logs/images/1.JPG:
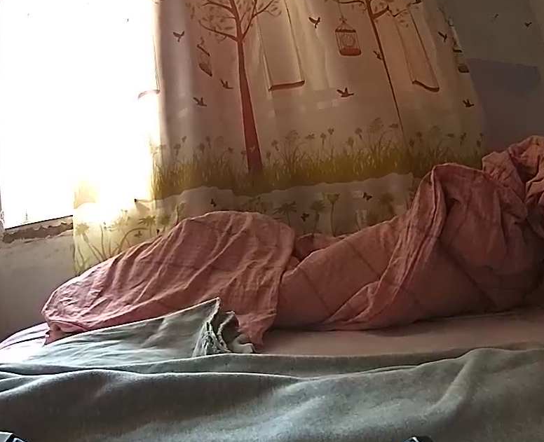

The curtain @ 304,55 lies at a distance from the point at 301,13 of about 157 millimeters.
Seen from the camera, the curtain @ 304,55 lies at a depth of 1341 millimeters.
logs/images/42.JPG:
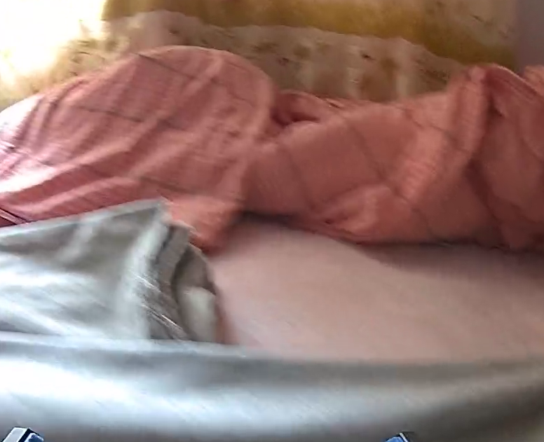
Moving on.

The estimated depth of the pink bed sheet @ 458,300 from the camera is 494 millimeters.
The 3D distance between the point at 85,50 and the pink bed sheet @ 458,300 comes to 1002 millimeters.
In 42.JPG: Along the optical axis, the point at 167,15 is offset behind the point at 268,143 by 280 millimeters.
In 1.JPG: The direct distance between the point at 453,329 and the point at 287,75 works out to 985 millimeters.
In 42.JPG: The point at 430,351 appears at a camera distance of 394 millimeters.
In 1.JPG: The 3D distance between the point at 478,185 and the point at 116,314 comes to 738 millimeters.
